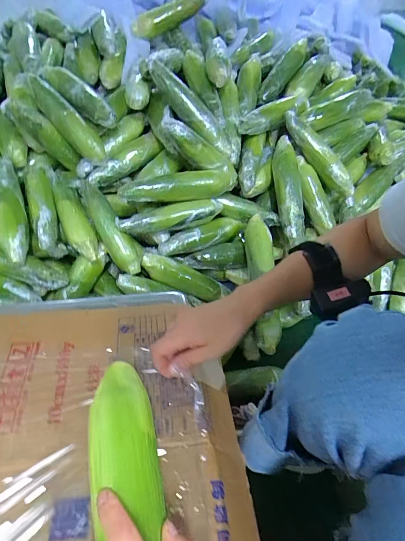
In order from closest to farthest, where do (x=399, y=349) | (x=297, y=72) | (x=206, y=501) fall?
(x=399, y=349) → (x=206, y=501) → (x=297, y=72)

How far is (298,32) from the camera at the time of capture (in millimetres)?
1036

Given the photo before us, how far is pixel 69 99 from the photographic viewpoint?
0.704 meters

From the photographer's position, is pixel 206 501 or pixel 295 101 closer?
pixel 206 501

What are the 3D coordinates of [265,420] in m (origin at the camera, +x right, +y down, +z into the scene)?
(0.071, 0.170, 0.375)

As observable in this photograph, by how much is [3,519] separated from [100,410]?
0.134 metres

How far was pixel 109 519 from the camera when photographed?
8.71 inches

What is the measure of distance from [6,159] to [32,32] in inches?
14.16

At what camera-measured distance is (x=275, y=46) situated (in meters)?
0.974

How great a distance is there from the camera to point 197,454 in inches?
13.55

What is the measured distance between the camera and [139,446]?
0.906 feet

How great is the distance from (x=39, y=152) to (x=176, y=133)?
1.007ft

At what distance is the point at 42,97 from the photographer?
65.8 cm

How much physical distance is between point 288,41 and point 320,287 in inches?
35.60

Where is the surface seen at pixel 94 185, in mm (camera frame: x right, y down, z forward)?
(-225, -176, 711)

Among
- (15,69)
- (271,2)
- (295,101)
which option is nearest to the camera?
(15,69)

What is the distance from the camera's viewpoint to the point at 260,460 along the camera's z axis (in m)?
0.414

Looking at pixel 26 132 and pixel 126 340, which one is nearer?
pixel 126 340

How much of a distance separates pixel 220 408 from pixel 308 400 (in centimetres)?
17.9

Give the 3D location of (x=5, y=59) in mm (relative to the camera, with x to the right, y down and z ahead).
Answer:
(-419, -448, 732)

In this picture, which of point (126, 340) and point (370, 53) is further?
point (370, 53)

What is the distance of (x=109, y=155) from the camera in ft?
2.414

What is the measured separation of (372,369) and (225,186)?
1.854 ft
